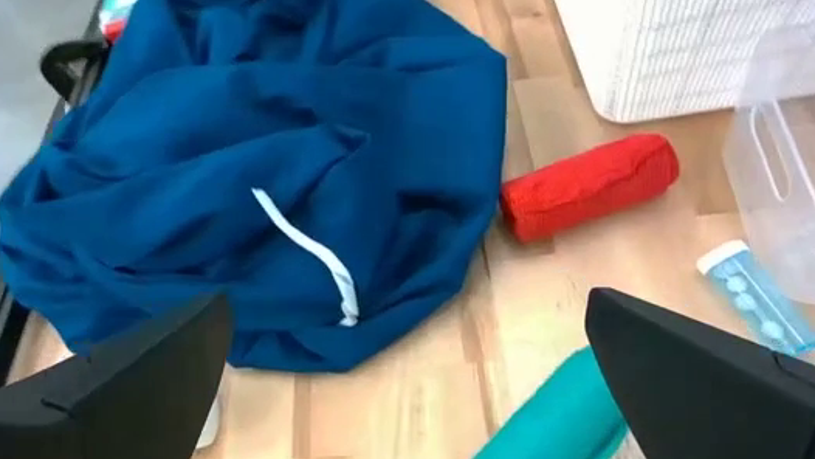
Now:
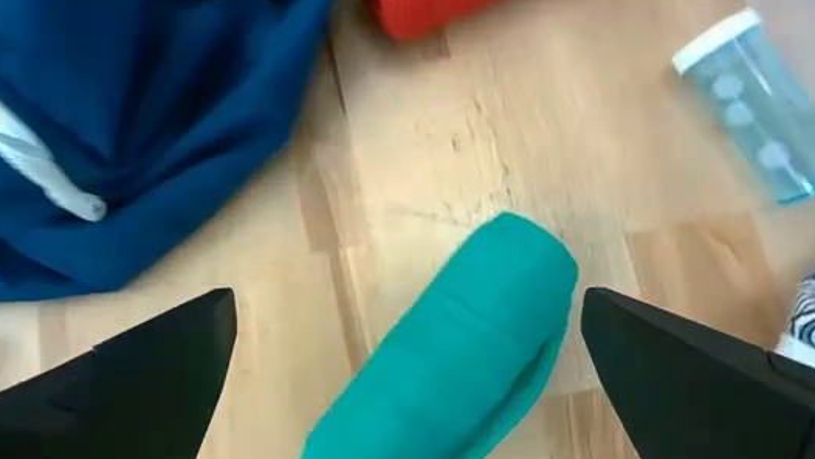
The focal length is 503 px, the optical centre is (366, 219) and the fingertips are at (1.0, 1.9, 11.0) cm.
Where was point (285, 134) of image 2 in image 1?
[458, 289]
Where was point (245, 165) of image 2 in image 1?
[431, 305]
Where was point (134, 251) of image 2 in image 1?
[361, 348]
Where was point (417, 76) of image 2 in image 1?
[535, 264]
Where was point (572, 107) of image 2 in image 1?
[635, 289]
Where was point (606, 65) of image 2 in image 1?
[656, 266]
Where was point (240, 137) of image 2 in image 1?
[431, 289]
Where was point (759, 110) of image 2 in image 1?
[758, 301]
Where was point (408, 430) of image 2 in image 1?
out of view
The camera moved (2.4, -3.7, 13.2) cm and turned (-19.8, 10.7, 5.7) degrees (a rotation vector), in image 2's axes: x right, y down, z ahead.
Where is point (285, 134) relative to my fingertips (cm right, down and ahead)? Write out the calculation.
Same point in image 1: (458, 289)
Lens distortion: small
Without the rotation = (458, 289) rotated by (19.8, -10.7, -5.7) degrees = (361, 108)
Parallax in x = 361 − 285 = 76 px
Pixels from centre = 361 − 366 = -5 px
Depth = (focal length × move right − pixels from centre × move ahead) / parallax = (503 × 2.4 − (-5) × 13.2) / 76 = (1207.2 − (-66)) / 76 = 1273.2 / 76 = 16.8 cm
Right of the camera = (x − centre x) × depth / focal length = (285 − 366) × 16.8 / 503 = -2.7 cm
Down from the camera = (y − centre y) × depth / focal length = (134 − 219) × 16.8 / 503 = -2.8 cm
From the fingertips = (right, down, depth) − fingertips = (-2.7, -2.8, 16.8) − (1.0, 1.9, 11.0) = (-3.7, -4.7, 5.8) cm
Would the fingertips close on that exact spot? no
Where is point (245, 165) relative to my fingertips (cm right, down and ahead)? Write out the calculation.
Same point in image 1: (431, 305)
Lens distortion: small
Without the rotation = (431, 305) rotated by (19.8, -10.7, -5.7) degrees = (335, 127)
Parallax in x = 335 − 245 = 90 px
Pixels from centre = 335 − 366 = -31 px
Depth = (focal length × move right − pixels from centre × move ahead) / parallax = (503 × 2.4 − (-31) × 13.2) / 90 = (1207.2 − (-409.2)) / 90 = 1616.4 / 90 = 18.0 cm
Right of the camera = (x − centre x) × depth / focal length = (245 − 366) × 18.0 / 503 = -4.3 cm
Down from the camera = (y − centre y) × depth / focal length = (165 − 219) × 18.0 / 503 = -1.9 cm
From the fingertips = (right, down, depth) − fingertips = (-4.3, -1.9, 18.0) − (1.0, 1.9, 11.0) = (-5.3, -3.8, 7.0) cm
Would the fingertips close on that exact spot? no
